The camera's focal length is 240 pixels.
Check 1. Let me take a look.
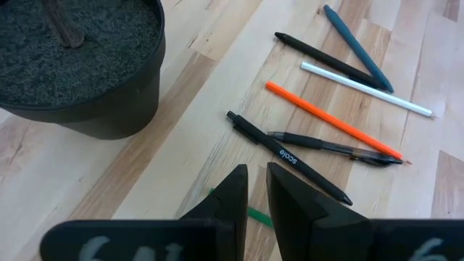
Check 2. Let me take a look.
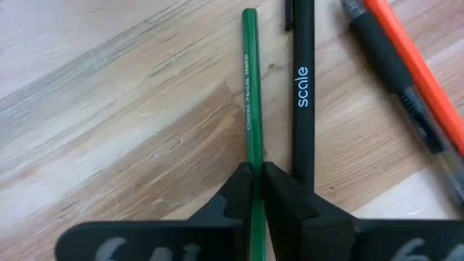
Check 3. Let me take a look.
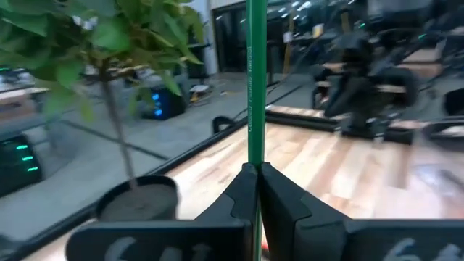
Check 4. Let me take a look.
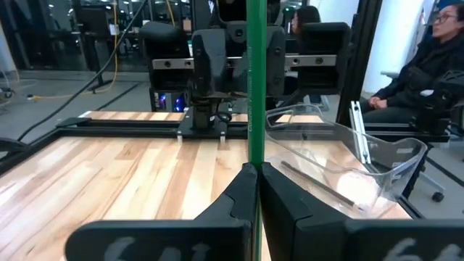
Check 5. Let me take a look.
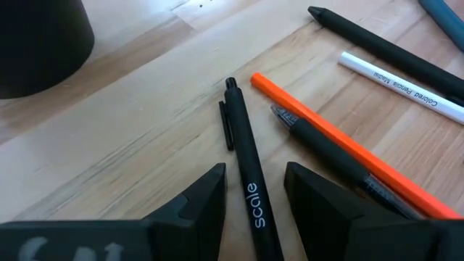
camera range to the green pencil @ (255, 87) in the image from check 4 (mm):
96
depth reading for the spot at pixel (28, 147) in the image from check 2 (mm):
111
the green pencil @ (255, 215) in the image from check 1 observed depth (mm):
207
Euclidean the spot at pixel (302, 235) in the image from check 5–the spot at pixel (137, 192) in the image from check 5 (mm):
73
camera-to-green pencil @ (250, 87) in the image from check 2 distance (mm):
109
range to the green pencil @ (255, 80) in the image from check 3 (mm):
94
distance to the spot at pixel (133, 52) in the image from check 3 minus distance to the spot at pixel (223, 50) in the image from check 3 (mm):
-5180
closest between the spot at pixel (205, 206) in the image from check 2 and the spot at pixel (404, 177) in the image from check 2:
spot at pixel (205, 206) in the image from check 2
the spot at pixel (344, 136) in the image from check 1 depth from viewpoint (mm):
251
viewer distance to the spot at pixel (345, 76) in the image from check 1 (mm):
282
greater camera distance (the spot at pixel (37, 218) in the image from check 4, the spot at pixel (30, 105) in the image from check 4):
spot at pixel (30, 105) in the image from check 4
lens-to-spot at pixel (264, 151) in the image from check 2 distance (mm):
111
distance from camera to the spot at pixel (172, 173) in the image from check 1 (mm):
214
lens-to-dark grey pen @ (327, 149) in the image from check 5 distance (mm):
106
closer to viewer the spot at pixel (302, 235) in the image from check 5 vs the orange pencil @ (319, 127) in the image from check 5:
spot at pixel (302, 235) in the image from check 5
